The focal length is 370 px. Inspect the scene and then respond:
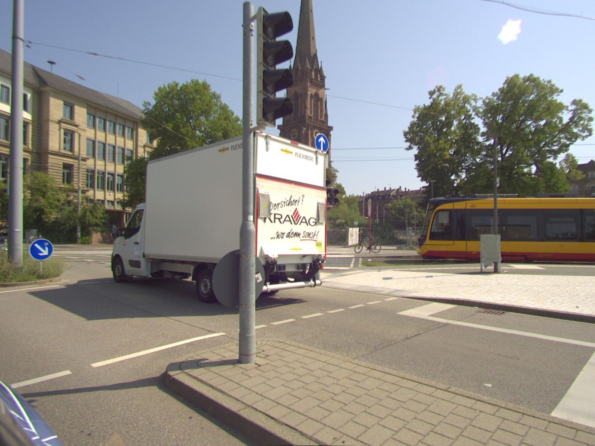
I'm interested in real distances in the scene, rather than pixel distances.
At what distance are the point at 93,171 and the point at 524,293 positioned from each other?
197 ft

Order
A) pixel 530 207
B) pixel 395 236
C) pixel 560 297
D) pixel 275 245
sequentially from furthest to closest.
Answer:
pixel 395 236, pixel 530 207, pixel 560 297, pixel 275 245

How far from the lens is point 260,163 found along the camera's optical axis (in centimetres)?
664

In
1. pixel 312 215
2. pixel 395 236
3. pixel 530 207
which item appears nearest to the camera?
pixel 312 215

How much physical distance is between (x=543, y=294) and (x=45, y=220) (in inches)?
1875

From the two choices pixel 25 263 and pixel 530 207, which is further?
pixel 530 207

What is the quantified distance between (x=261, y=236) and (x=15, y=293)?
686cm

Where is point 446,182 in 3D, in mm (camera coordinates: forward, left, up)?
(44627, -18299, 4778)

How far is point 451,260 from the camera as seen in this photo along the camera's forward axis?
18.4 meters

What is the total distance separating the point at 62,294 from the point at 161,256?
253 centimetres

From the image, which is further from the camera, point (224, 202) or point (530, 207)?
point (530, 207)

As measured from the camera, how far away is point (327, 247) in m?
7.35

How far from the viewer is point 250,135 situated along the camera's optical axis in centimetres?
374

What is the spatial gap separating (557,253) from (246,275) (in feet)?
56.3

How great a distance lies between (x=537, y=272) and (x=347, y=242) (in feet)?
26.7

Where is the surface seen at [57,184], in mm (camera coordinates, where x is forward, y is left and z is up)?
(50526, 31624, 4997)

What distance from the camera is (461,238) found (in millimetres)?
18281

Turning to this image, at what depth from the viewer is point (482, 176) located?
156 ft

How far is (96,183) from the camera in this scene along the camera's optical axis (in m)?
56.5

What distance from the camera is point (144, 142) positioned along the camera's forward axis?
64.8 metres

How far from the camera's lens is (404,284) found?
1044 cm

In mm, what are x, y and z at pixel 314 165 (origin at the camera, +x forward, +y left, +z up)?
(7178, -332, 1085)

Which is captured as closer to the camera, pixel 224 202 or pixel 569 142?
pixel 224 202
